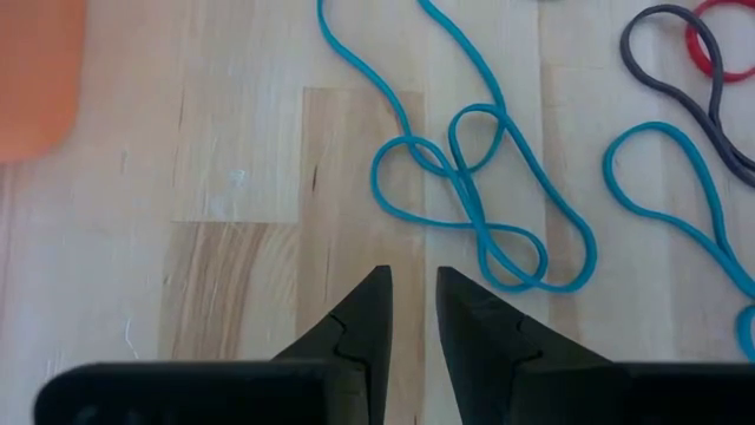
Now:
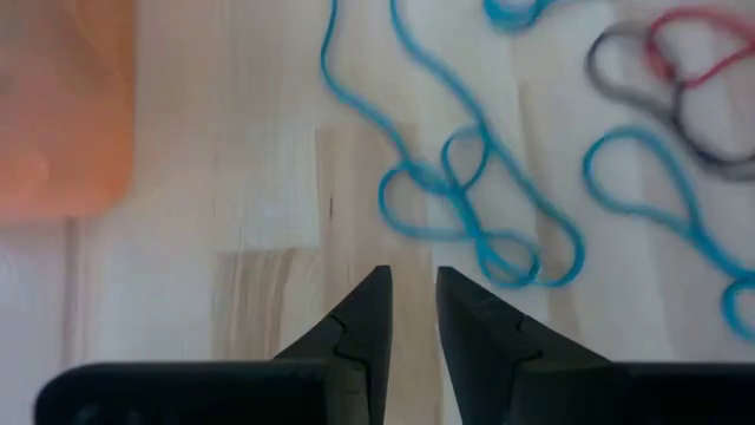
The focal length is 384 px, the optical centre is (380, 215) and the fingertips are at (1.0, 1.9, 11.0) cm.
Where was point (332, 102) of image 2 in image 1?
[326, 58]
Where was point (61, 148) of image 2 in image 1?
out of view
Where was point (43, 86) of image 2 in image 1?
out of view
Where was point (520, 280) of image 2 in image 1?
[524, 280]
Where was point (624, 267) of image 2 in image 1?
[636, 276]
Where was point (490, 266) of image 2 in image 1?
[491, 261]
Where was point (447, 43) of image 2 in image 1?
[467, 3]
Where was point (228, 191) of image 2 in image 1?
[192, 149]
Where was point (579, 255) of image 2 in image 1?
[590, 259]
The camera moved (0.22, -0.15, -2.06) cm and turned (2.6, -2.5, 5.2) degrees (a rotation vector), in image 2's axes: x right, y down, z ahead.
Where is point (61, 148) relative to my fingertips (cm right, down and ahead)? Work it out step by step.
In image 1: out of view, so can't triangulate
Depth ≈ 11.7 cm
Right of the camera ≈ -9.9 cm
Down from the camera ≈ -2.1 cm
Offset = (right, down, depth) − fingertips = (-9.9, -2.1, 11.7) − (1.0, 1.9, 11.0) = (-10.9, -4.0, 0.7) cm
Would the fingertips close on that exact spot? no
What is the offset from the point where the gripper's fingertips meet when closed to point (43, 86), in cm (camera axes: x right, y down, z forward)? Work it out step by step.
In image 1: out of view, so can't triangulate
Depth ≈ 11.1 cm
Right of the camera ≈ -9.9 cm
Down from the camera ≈ -3.8 cm
Offset = (right, down, depth) − fingertips = (-9.9, -3.8, 11.1) − (1.0, 1.9, 11.0) = (-10.9, -5.7, 0.1) cm
Would the fingertips close on that exact spot? no
